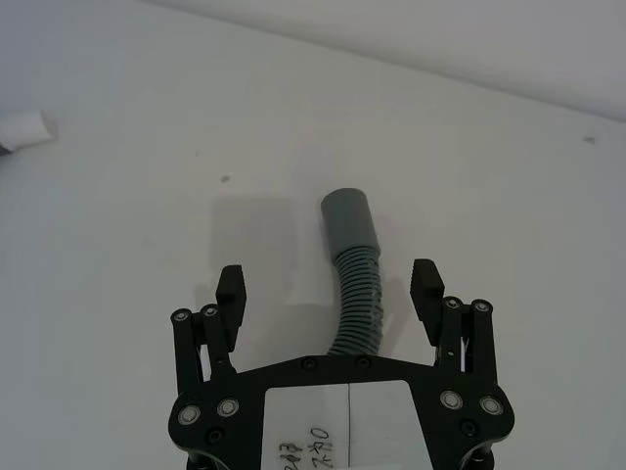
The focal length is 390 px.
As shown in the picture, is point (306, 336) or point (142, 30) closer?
point (306, 336)

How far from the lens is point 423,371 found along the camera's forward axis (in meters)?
0.12

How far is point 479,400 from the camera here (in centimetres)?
10.7

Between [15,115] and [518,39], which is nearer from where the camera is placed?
[15,115]

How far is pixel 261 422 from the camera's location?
10.1cm

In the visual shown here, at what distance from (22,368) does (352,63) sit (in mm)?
277

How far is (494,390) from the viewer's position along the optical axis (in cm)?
11.0

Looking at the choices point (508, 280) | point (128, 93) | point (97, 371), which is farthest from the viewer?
point (128, 93)

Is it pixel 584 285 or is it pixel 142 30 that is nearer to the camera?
pixel 584 285

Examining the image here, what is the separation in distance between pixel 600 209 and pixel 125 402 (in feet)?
0.96

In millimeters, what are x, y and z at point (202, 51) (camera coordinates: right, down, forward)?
(-83, -137, 284)

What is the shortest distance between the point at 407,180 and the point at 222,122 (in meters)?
0.13

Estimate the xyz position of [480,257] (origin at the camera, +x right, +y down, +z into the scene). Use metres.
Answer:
(0.096, 0.013, 0.222)

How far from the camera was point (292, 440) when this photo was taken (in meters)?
0.10

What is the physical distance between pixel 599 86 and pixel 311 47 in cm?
21.5

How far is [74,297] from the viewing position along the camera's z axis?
7.68 inches

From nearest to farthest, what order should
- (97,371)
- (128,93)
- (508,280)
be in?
(97,371), (508,280), (128,93)

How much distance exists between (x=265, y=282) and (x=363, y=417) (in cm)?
11.5

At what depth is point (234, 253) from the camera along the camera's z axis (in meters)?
0.21

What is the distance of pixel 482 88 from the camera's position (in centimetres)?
28.7

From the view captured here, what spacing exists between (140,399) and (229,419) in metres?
0.10

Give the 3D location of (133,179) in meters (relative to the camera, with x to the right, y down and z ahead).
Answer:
(-0.109, -0.033, 0.230)

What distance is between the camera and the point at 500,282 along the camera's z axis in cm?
21.5
